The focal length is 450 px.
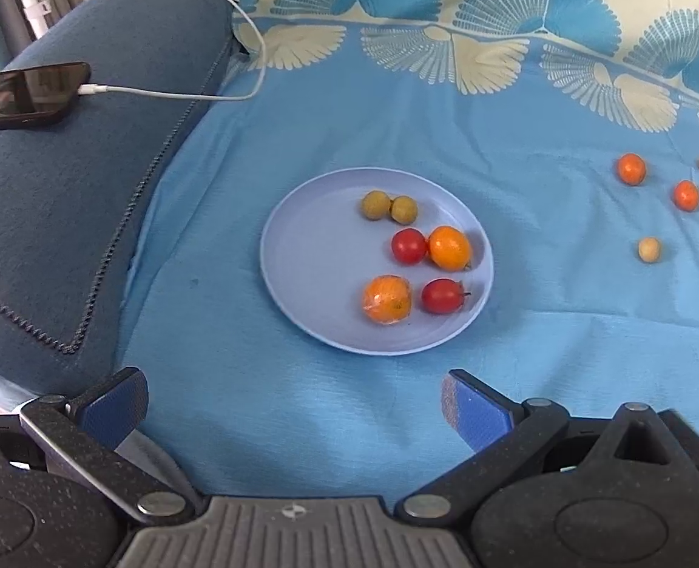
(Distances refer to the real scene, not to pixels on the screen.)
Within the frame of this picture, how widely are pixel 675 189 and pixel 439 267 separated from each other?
37.5cm

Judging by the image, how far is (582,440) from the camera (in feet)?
0.290

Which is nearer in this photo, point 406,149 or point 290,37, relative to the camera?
point 406,149

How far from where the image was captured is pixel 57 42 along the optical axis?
1.114 feet

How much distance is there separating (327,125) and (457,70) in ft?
0.712

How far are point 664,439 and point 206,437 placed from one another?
300 mm

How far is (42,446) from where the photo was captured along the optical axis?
0.232ft

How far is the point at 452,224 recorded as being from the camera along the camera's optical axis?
41.5 centimetres

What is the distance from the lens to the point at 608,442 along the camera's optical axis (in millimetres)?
79

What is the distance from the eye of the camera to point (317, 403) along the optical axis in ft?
1.064

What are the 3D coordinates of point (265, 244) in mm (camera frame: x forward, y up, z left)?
(375, 33, 71)

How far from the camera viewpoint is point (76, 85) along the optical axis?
285mm

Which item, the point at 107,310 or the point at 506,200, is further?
the point at 506,200

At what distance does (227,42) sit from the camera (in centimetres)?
56.9

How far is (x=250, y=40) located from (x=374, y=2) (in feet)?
0.667

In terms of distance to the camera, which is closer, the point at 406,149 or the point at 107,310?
the point at 107,310

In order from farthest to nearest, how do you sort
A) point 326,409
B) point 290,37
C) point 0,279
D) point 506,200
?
point 290,37 → point 506,200 → point 326,409 → point 0,279

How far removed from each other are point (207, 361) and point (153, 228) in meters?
0.162

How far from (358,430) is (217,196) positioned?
27.0 centimetres

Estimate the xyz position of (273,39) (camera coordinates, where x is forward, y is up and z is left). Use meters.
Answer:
(0.615, 0.377, 0.110)

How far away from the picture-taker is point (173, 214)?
425mm

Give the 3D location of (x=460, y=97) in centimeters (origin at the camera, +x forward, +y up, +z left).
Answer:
(54.1, 23.9, -14.9)

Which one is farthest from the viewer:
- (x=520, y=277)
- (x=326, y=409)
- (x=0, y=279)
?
(x=520, y=277)
